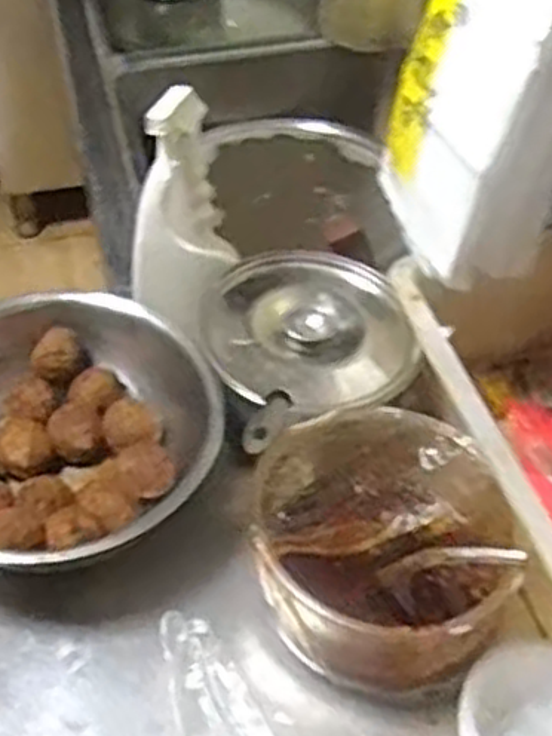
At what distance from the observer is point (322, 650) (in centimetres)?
65.6

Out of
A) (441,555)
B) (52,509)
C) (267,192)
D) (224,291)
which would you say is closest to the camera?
(441,555)

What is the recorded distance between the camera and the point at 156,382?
0.866 metres

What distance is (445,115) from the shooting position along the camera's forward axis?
0.710 metres

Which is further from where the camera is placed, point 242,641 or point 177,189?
point 177,189

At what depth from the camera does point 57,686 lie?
674mm

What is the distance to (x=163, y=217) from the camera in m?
0.796

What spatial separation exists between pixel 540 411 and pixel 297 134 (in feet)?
2.249

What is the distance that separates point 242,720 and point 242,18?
1.288 metres

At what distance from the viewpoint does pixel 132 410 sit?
806 mm

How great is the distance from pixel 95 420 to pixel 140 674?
216 millimetres

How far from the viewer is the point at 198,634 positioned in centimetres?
69.1

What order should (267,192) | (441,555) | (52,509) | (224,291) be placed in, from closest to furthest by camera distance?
(441,555), (52,509), (224,291), (267,192)

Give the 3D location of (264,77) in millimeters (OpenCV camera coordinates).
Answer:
(-15, -431, 1405)

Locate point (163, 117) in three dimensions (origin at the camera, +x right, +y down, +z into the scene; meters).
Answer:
(-0.086, -0.193, 0.726)

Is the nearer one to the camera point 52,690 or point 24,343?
point 52,690

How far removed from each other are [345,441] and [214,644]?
0.168 metres

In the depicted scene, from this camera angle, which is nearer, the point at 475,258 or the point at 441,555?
the point at 441,555

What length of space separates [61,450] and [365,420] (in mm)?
248

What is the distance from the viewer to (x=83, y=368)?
2.695 ft

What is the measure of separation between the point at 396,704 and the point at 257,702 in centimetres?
9.5

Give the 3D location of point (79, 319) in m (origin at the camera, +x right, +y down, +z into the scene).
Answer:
(-0.172, -0.042, 0.834)

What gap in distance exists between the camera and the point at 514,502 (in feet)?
2.162
